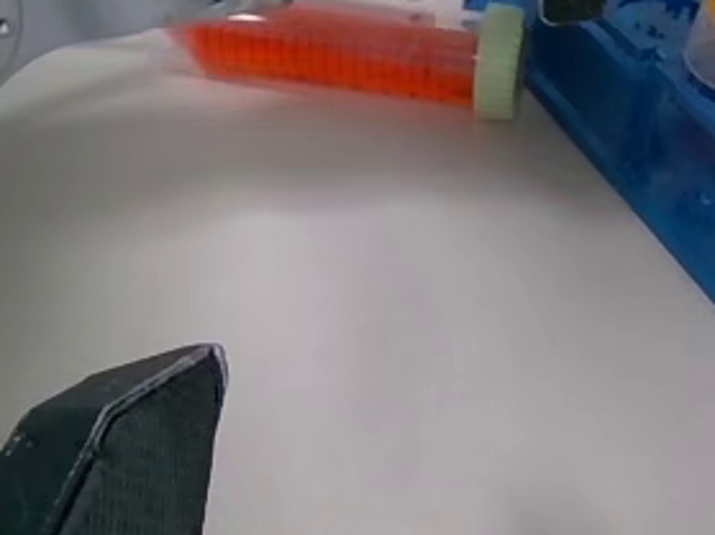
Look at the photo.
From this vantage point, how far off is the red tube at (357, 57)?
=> 0.304m
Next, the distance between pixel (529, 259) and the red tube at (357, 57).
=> 0.085m
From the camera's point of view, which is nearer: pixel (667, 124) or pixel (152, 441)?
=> pixel (152, 441)
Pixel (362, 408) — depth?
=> 0.221m
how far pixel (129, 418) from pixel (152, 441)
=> 0.005m
